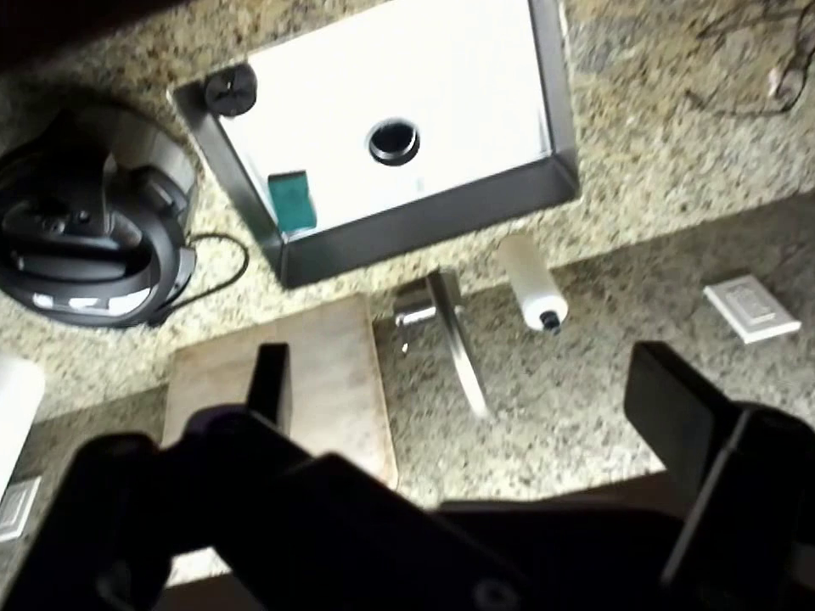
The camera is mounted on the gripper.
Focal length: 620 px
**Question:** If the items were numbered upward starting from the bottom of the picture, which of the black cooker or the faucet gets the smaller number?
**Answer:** the faucet

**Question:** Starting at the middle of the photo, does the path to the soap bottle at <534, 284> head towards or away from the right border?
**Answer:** towards

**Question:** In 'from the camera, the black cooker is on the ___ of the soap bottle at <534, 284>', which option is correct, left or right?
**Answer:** left

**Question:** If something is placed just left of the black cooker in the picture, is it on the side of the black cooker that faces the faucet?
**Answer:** no

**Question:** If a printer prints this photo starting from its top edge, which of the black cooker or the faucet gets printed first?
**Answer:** the black cooker

